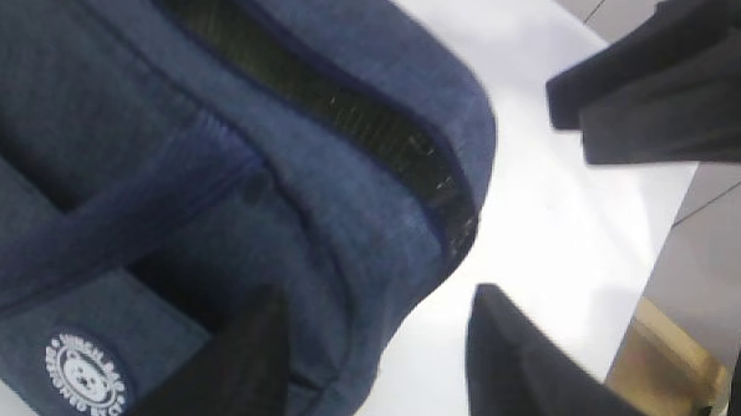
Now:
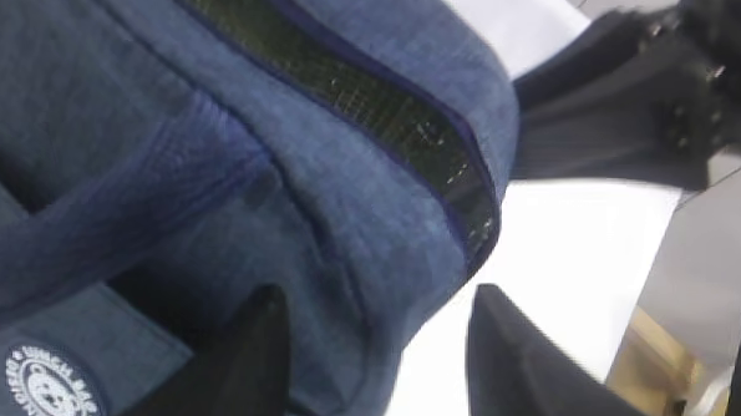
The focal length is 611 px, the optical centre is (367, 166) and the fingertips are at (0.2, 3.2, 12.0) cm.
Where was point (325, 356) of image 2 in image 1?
[317, 328]
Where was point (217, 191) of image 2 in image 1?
[219, 189]
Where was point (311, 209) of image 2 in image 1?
[298, 203]
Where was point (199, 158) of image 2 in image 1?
[205, 163]
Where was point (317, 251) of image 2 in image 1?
[304, 237]
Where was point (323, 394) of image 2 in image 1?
[318, 364]
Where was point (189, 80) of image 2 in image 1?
[197, 101]
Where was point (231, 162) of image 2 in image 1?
[230, 166]
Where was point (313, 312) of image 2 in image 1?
[301, 291]
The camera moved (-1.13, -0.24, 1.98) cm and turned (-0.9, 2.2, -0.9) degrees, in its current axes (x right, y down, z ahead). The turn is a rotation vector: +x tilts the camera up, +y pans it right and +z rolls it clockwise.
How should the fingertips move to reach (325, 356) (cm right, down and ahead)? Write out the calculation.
Same point in image 1: (317, 328)
Lens distortion: small
With the camera's turn undone = (317, 328) rotated by (0.9, -2.2, 0.9) degrees = (291, 317)
Parallax in y = 317 - 356 = -39 px
Pixels from centre = 317 - 166 = 151 px
Depth = (focal length * move down - pixels from centre * move ahead) / parallax = (611 * (-0.24) - 151 * 1.98) / (-39) = (-146.64 - 298.98) / (-39) = -445.62 / (-39) = 11.4 cm
Right of the camera = (x - centre x) * depth / focal length = (325 - 367) * 11.4 / 611 = -0.8 cm
Down from the camera = (y - centre y) * depth / focal length = (356 - 166) * 11.4 / 611 = 3.5 cm
From the fingertips = (right, down, depth) - fingertips = (-0.8, 3.5, 11.4) - (0.2, 3.2, 12.0) = (-1.0, 0.3, -0.6) cm
Between the fingers? yes
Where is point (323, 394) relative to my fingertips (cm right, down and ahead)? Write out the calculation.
Same point in image 1: (318, 364)
Lens distortion: small
With the camera's turn undone = (318, 364) rotated by (0.9, -2.2, 0.9) degrees = (292, 353)
Parallax in y = 353 - 394 = -41 px
Pixels from centre = 353 - 166 = 187 px
Depth = (focal length * move down - pixels from centre * move ahead) / parallax = (611 * (-0.24) - 187 * 1.98) / (-41) = (-146.64 - 370.26) / (-41) = -516.9 / (-41) = 12.6 cm
Right of the camera = (x - centre x) * depth / focal length = (323 - 367) * 12.6 / 611 = -0.9 cm
Down from the camera = (y - centre y) * depth / focal length = (394 - 166) * 12.6 / 611 = 4.7 cm
From the fingertips = (right, down, depth) - fingertips = (-0.9, 4.7, 12.6) - (0.2, 3.2, 12.0) = (-1.1, 1.5, 0.6) cm
Between the fingers? maybe
